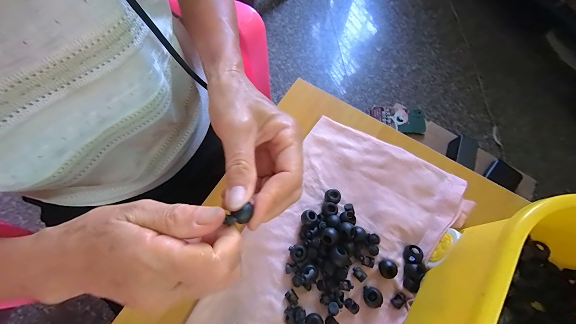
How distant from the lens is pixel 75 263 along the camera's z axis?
0.15 meters

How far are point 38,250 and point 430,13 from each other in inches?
63.21

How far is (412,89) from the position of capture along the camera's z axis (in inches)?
38.42

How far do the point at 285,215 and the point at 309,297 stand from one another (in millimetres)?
74

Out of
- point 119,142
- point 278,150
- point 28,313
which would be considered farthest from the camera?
point 28,313

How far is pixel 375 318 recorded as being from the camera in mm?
209

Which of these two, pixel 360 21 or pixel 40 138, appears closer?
pixel 40 138

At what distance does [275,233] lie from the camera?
23.2cm

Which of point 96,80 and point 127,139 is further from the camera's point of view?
point 127,139

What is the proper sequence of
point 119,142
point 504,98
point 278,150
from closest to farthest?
point 278,150
point 119,142
point 504,98

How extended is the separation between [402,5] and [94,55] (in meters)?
1.37

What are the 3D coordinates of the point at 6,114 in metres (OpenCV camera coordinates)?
(-0.198, -0.033, 0.172)

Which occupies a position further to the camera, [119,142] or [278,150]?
[119,142]

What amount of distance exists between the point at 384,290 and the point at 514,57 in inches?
51.78

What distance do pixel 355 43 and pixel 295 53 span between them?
0.28 m

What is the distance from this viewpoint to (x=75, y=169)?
0.23 metres

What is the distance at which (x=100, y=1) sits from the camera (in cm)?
16.6

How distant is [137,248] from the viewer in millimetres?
137

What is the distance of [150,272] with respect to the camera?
0.440ft

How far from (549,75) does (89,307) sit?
5.709 ft

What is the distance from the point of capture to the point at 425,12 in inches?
47.34

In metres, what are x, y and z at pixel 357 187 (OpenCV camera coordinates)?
(0.071, 0.026, 0.250)

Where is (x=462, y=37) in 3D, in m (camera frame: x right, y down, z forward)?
(0.814, -0.583, 1.140)
